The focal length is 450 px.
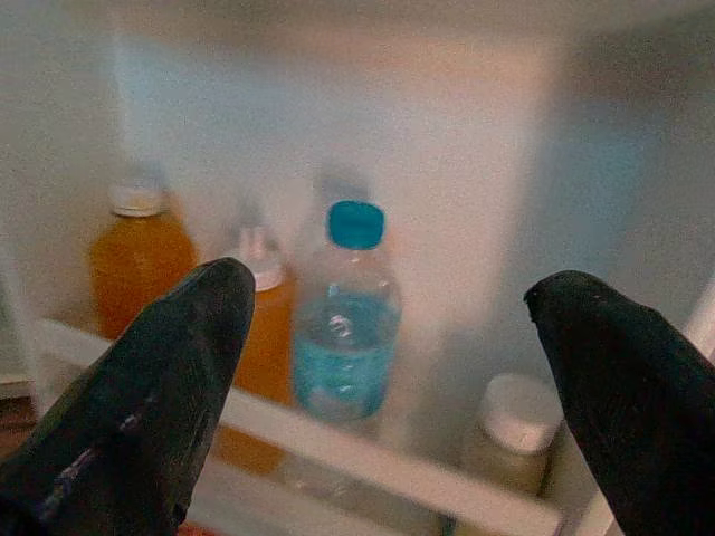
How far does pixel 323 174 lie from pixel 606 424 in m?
0.20

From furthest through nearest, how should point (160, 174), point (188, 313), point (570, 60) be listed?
point (160, 174), point (570, 60), point (188, 313)

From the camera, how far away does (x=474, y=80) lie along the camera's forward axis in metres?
0.22

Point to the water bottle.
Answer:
(349, 313)

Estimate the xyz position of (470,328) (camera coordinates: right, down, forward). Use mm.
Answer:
(65, 35, 251)

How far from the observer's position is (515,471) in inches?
8.34

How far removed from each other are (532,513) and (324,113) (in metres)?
0.22

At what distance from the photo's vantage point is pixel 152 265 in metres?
0.27

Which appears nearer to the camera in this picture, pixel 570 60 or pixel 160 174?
pixel 570 60

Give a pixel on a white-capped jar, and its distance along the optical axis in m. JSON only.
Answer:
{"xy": [516, 419], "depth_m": 0.207}

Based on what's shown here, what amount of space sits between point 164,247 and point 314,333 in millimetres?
113

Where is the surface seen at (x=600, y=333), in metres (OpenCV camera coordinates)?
(0.041, 0.011, 0.074)

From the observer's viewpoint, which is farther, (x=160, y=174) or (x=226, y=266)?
(x=160, y=174)

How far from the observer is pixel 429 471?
20.4 centimetres

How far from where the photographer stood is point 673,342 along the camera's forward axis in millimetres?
67

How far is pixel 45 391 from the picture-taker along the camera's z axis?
0.29m

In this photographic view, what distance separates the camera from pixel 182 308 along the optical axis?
7.3 centimetres

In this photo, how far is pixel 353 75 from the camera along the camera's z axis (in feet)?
0.76

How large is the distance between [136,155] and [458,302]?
21.7 cm
